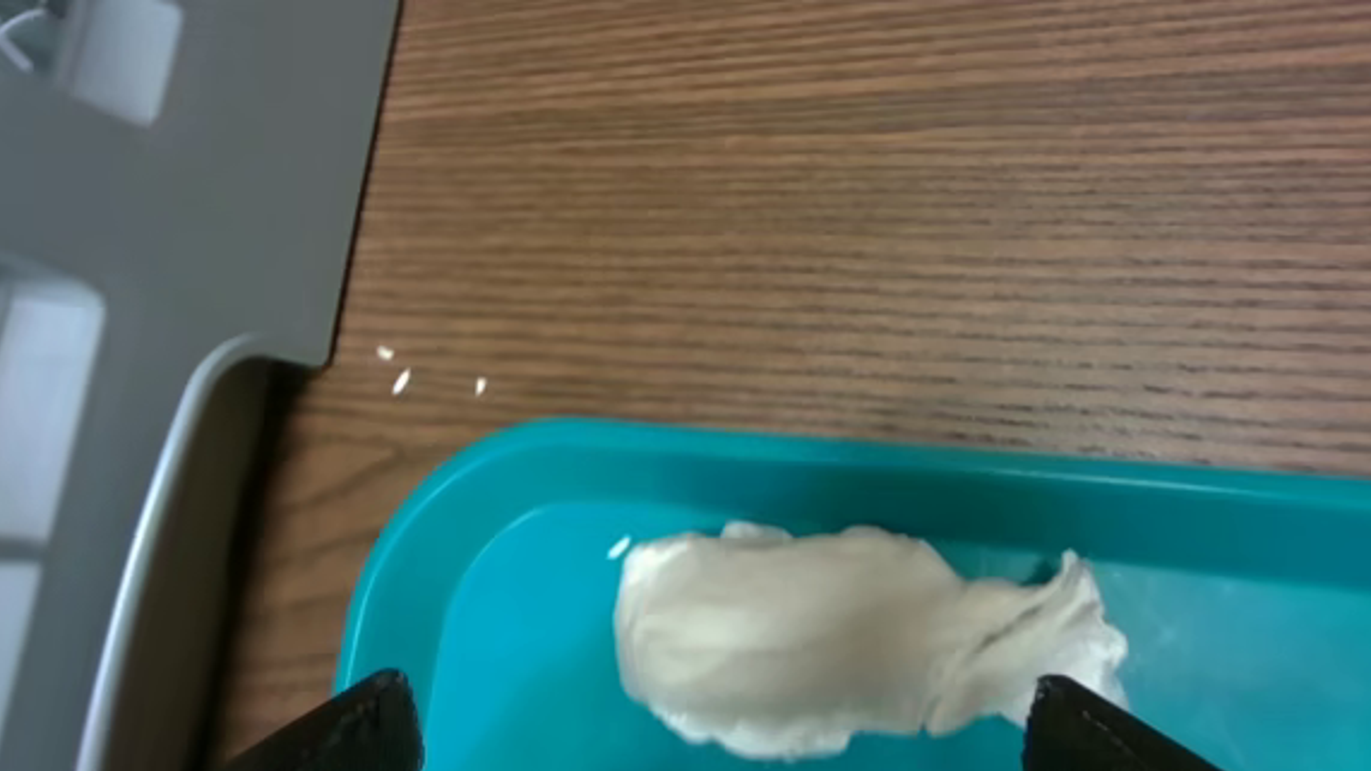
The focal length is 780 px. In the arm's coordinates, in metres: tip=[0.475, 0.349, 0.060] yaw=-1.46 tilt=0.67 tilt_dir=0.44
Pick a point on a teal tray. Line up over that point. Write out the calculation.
Teal tray: pixel (1297, 587)
Where the gripper would land: (779, 678)
Gap right in the picture ≈ 0.090 m
Gap up in the picture ≈ 0.016 m
Picture right, in the arm's axes = (cos(yaw), sin(yaw)) = (cos(-1.46), sin(-1.46)) = (0.111, -0.994)
Picture up, in the arm's axes = (-sin(yaw), cos(yaw)) = (0.994, 0.111)
Move = gap right × picture right + gap up × picture up = 0.090 × (0.111, -0.994) + 0.016 × (0.994, 0.111) = (0.026, -0.088) m
New position = tip + move = (0.475, 0.349) + (0.026, -0.088) = (0.501, 0.261) m
Distance to move = √(0.026² + (-0.088)²) = 0.092 m
Lined up before moving (within 0.02 m)? 0.092 ≥ 0.02, so no
